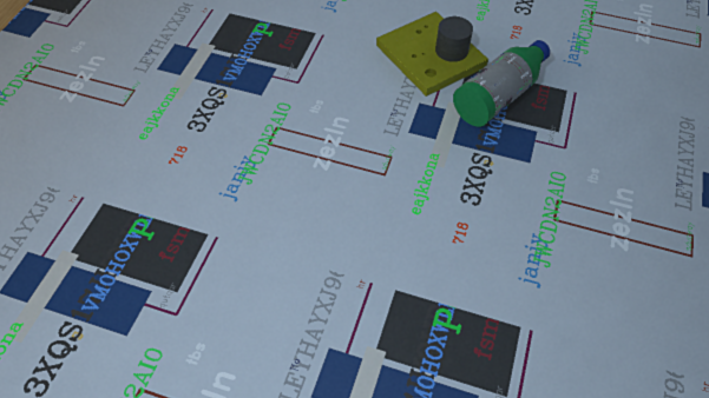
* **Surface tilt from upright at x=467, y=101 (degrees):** 0
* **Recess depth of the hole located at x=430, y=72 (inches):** 0.3
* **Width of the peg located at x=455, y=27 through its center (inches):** 1.9
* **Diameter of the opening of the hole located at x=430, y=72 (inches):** 0.7
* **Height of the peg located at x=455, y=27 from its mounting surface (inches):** 1.7
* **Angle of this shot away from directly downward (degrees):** 35
